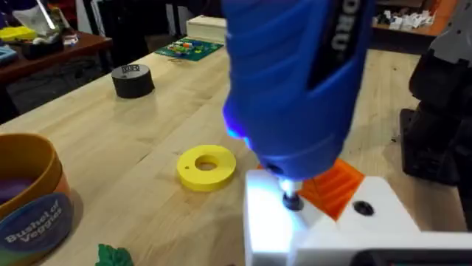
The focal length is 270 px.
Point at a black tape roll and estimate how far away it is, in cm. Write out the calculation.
Location: (133, 80)
Opposite edges: (114, 85), (151, 76)
Apparent span = sqrt((151 - 114)^2 + (85 - 76)^2) = 38 px
Real span: about 8.4 cm
Depth = focal length * real span / apparent span = 270 * 8.4 / 38 = 59.7 cm
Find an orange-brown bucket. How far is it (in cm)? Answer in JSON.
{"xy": [29, 196], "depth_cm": 25.6}
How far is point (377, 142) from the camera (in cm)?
47.2
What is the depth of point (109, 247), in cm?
28.4
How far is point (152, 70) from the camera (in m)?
0.742
